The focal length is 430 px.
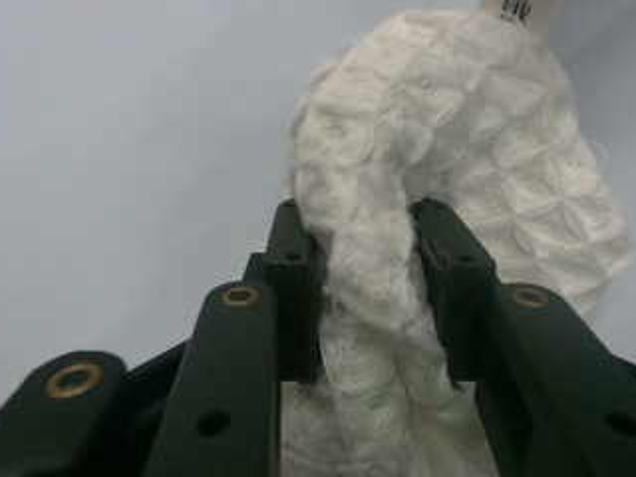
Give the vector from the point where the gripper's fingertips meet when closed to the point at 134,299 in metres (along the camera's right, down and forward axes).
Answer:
(-0.074, 0.018, 0.031)

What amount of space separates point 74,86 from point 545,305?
18.9cm

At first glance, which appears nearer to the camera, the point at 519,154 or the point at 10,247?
the point at 519,154

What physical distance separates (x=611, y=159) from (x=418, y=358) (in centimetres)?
11.7

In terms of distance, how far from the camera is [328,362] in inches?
3.28

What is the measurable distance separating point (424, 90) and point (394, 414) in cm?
6.9

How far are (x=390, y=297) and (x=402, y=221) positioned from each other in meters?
0.016

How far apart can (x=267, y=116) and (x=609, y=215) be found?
0.386ft

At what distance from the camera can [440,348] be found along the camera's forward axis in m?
0.082

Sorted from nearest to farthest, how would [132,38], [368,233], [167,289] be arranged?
[368,233], [167,289], [132,38]

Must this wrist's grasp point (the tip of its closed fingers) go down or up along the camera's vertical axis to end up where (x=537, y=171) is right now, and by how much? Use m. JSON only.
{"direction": "up", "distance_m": 0.019}

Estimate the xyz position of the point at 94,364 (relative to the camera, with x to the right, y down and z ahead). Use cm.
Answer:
(-3.2, 1.8, 6.3)

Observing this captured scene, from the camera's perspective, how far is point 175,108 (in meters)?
0.170

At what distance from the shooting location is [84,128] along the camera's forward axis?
0.558 ft

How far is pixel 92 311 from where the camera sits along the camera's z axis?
142 millimetres

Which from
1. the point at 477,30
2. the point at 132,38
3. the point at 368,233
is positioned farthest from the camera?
the point at 132,38

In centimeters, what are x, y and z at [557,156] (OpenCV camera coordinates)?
(6.4, -2.2, 11.2)

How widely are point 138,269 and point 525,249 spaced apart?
0.392 feet

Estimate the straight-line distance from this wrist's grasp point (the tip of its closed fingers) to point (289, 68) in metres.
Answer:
0.097

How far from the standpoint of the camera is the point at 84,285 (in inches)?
5.74

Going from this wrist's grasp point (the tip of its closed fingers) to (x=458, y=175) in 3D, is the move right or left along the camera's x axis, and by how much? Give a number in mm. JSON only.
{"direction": "right", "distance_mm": 23}

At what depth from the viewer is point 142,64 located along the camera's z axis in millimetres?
180

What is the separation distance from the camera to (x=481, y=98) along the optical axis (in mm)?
102

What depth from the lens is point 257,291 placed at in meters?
0.078

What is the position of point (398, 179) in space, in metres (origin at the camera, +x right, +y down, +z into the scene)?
(0.017, -0.012, 0.090)

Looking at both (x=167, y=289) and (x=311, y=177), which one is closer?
(x=311, y=177)
